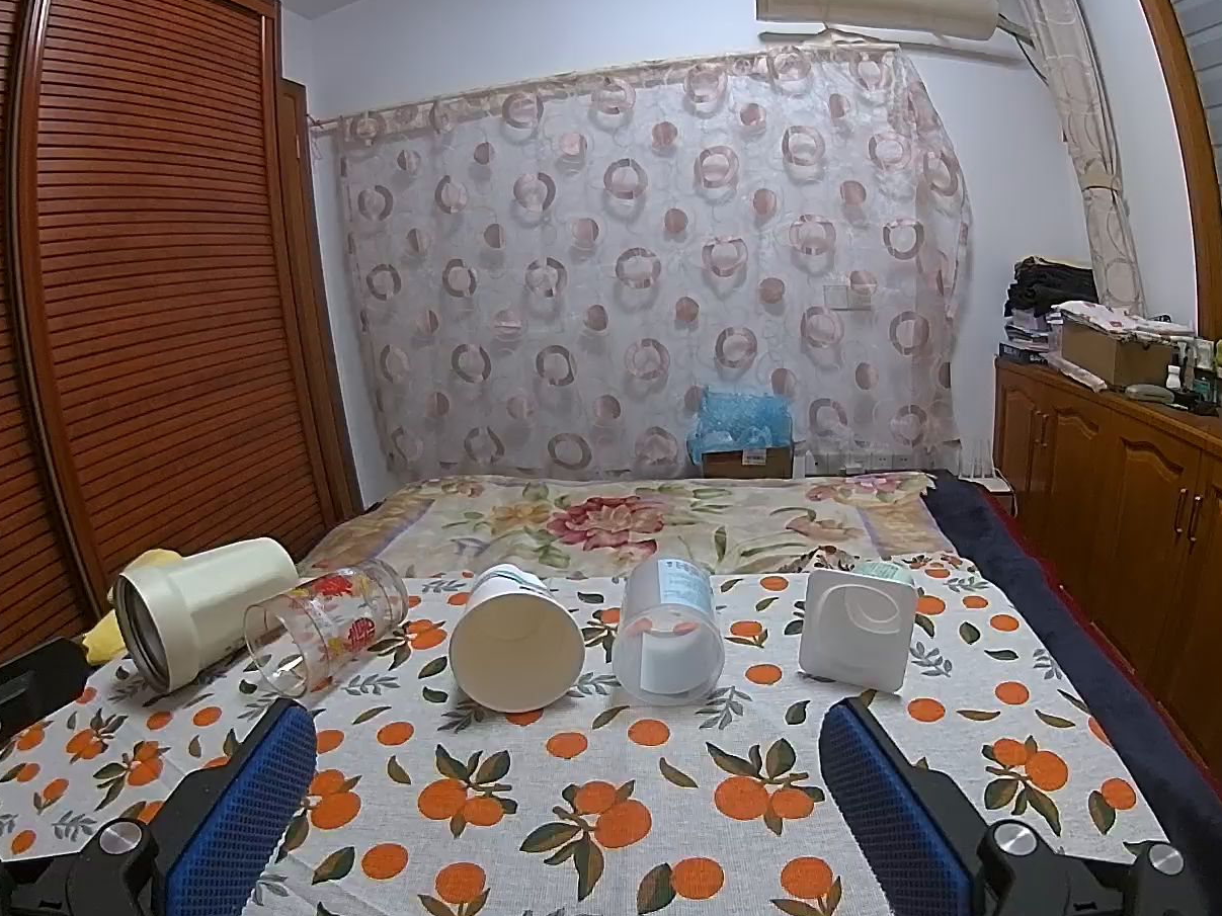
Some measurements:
Prompt: If the yellow plush and the paper cup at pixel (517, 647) were lined up directly in front of the lens without changing how far each is from it, which would be at least partly hidden, the paper cup or the yellow plush?
[A] the yellow plush
[B] the paper cup
Response: A

Prompt: Someone ordered these by distance from the lens, farthest first: the yellow plush, then the paper cup. Is that wrong or correct?
[A] wrong
[B] correct
Response: B

Prompt: Which way should the yellow plush slide to get farther from the centre of the photo, left or right?
[A] right
[B] left
Response: B

Prompt: Suppose the paper cup is pushed on its left side, camera view. Does it slide toward the yellow plush?
[A] yes
[B] no
Response: B

